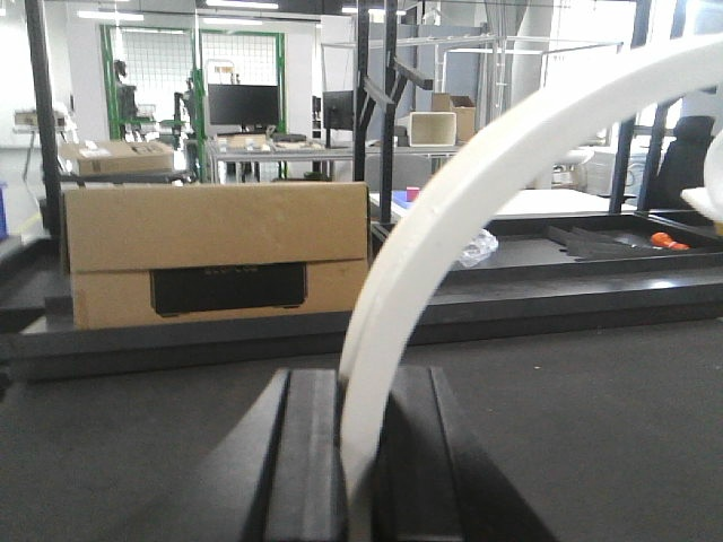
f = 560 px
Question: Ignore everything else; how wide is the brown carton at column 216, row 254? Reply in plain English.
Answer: I'd put it at 21.8 centimeters.

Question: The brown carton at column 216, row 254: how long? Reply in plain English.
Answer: Looks like 45.7 centimeters.

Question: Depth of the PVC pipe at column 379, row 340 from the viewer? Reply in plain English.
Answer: Approximately 8.6 centimeters.

